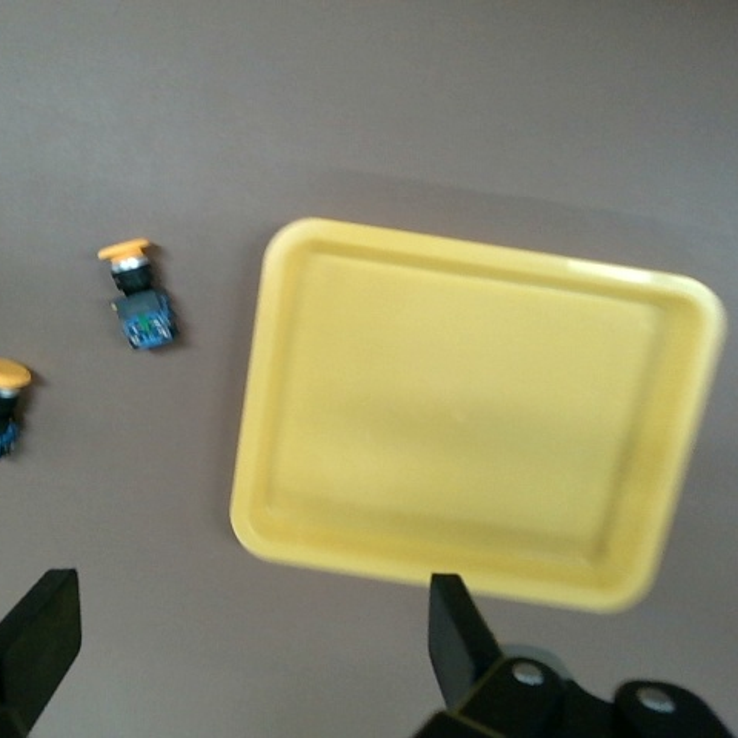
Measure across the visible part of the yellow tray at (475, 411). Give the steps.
True span ≈ 33.6 cm
Opposite edges: (248, 383), (689, 450)
Span in the image = sqrt((689 - 248)^2 + (450 - 383)^2) = 446 px
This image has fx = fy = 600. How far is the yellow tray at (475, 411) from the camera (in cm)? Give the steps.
Distance from the camera = focal length * true span / span in the image = 600 * 33.6 / 446 = 45.2 cm
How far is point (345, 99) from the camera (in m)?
0.432
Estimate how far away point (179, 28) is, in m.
0.429
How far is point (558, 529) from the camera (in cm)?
48.7
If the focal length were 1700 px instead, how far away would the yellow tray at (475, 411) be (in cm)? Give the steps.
Distance from the camera = focal length * true span / span in the image = 1700 * 33.6 / 446 = 128.1 cm
